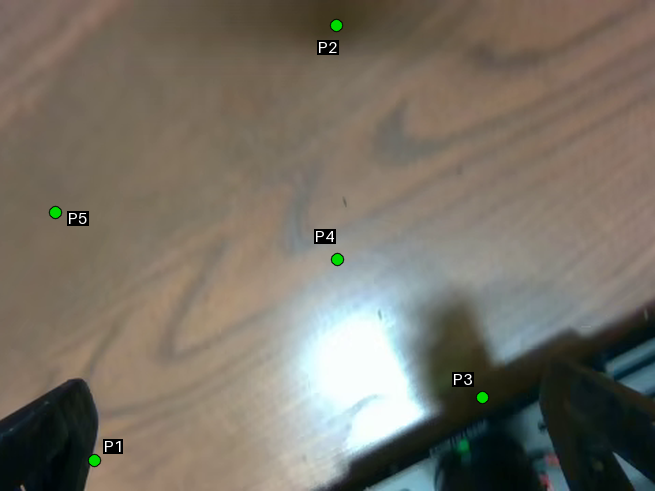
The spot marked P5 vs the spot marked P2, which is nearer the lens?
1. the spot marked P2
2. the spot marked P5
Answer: 1
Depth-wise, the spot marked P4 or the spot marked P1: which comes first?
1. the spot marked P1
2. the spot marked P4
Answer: 2
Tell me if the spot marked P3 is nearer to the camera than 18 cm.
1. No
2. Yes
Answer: 1
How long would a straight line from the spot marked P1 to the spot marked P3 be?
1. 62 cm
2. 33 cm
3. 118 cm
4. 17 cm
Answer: 2
